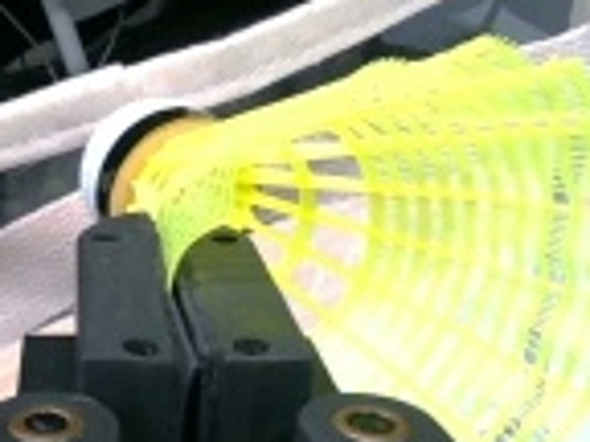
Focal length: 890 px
How far off is the spot at pixel (67, 276) from whoever took this picture? Round it. 21 cm
Estimate how far the spot at pixel (141, 292) lies from the spot at pixel (96, 14) in the physical scene. Round it. 162 cm
Give me the range from the camera to the spot at pixel (38, 263). Round it. 20 cm
Is the spot at pixel (96, 14) less than 400 cm away from where the picture was taken? Write 1 for yes and 0 for no. 1
